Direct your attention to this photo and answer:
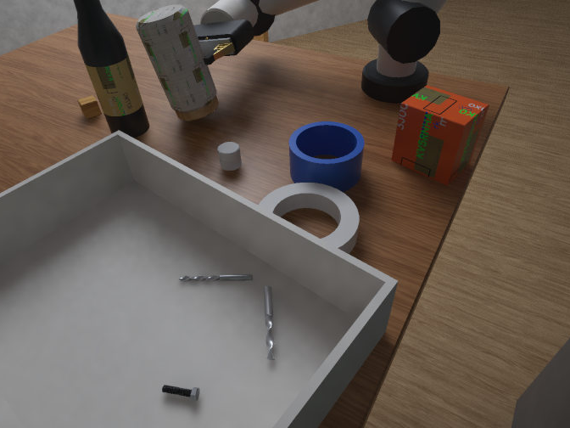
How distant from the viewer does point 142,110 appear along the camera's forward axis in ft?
2.043

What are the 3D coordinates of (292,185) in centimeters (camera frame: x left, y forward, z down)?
(-0.8, 49.5, -3.4)

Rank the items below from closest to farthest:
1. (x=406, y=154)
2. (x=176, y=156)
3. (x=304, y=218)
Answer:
(x=304, y=218) < (x=406, y=154) < (x=176, y=156)

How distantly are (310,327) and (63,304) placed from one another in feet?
0.815

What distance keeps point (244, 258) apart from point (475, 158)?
1.122 ft

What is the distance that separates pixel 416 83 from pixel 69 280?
0.560 m

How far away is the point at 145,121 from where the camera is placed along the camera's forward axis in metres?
0.636

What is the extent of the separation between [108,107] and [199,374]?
1.385 feet

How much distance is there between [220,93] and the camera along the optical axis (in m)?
0.722

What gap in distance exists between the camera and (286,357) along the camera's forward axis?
1.176 ft

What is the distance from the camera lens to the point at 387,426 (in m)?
1.175

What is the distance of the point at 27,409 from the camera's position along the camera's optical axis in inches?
13.12

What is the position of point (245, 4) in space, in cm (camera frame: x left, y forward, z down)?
(6.8, 70.0, -35.6)

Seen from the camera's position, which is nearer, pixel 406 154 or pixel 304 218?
pixel 304 218

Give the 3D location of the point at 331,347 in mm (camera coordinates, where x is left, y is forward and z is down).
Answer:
(-41, 364, 118)

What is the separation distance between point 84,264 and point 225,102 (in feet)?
1.223

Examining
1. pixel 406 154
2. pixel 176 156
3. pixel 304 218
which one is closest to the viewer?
pixel 304 218

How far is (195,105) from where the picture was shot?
2.012ft

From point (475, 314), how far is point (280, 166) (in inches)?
45.62

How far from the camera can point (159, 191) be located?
0.514 m

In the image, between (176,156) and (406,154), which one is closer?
(406,154)

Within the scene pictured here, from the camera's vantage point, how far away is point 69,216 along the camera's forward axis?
49.4 cm
